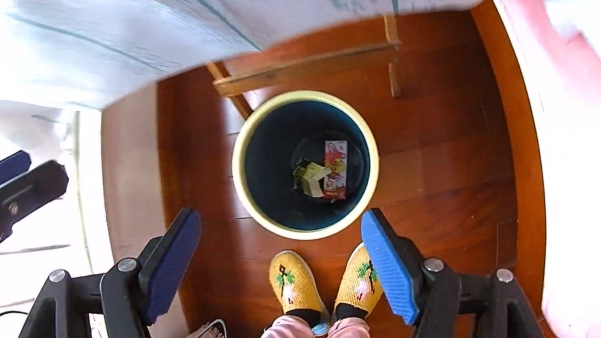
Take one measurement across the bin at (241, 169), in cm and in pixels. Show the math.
Actual size ≈ 24.5 cm
Edge pixels: (269, 231), (340, 99)
Apparent size = √((340 - 269)² + (231 - 99)²) = 150 px
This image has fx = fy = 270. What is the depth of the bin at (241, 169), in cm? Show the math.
Distance = focal length · actual size / apparent size = 270 · 24.5 / 150 = 44.1 cm
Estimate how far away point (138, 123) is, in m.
0.659
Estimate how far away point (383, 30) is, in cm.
62.0
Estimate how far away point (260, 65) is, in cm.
71.8
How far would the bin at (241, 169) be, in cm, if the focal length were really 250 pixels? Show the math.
Distance = focal length · actual size / apparent size = 250 · 24.5 / 150 = 40.8 cm
